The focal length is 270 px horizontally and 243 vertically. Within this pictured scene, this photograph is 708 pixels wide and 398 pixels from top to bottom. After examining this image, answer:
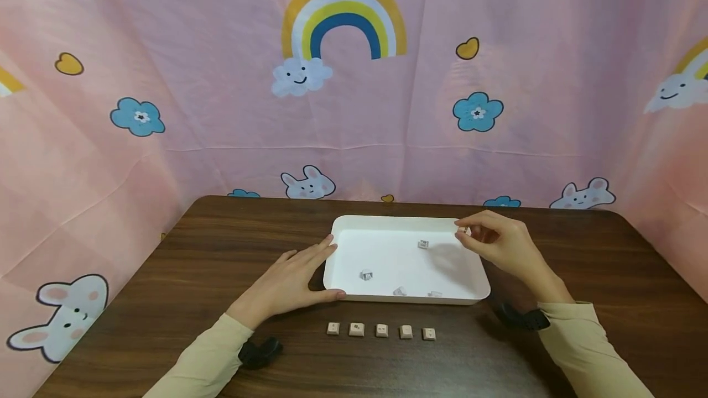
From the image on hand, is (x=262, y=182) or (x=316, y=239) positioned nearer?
(x=316, y=239)

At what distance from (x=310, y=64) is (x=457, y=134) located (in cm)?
29.3

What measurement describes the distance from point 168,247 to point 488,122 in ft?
2.218

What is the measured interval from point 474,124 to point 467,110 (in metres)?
0.035

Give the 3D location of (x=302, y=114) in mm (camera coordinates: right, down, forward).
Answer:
(-114, -169, 484)

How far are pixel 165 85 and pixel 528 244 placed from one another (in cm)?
65.8

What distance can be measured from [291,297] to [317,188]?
0.304m

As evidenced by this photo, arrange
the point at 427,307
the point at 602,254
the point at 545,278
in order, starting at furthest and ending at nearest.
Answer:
the point at 602,254, the point at 427,307, the point at 545,278

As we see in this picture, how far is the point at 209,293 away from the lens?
1.496 ft

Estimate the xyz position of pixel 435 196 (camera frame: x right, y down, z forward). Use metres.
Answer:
(0.166, -0.004, 0.626)

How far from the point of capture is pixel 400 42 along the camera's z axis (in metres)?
0.398

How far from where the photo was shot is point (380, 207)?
625 millimetres

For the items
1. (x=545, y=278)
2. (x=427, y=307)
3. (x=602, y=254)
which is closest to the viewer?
(x=545, y=278)

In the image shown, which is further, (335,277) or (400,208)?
(400,208)

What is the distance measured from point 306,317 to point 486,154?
471mm

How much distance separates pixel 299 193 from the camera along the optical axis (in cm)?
63.6

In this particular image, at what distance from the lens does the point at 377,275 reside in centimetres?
47.4

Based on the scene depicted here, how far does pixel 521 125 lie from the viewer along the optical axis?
484mm

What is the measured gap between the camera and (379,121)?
485mm

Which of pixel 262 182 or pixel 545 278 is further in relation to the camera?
pixel 262 182

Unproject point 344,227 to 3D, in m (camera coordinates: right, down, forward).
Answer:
(-0.038, 0.064, 0.524)

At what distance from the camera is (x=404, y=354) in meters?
0.386

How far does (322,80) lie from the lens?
0.438 meters
